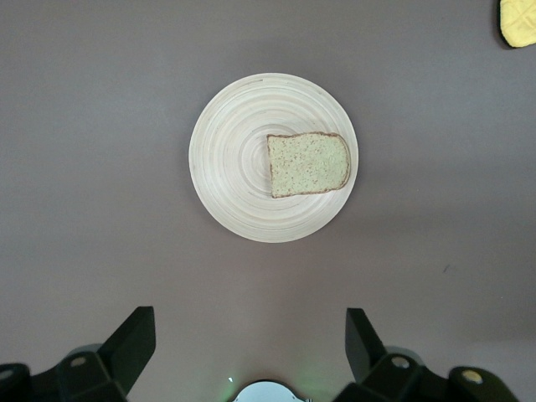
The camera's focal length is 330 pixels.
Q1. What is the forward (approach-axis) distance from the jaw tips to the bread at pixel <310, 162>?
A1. 0.428m from the fingertips.

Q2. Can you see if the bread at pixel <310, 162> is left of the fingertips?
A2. No.

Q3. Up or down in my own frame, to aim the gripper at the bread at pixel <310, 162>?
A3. It's up in the gripper's frame.

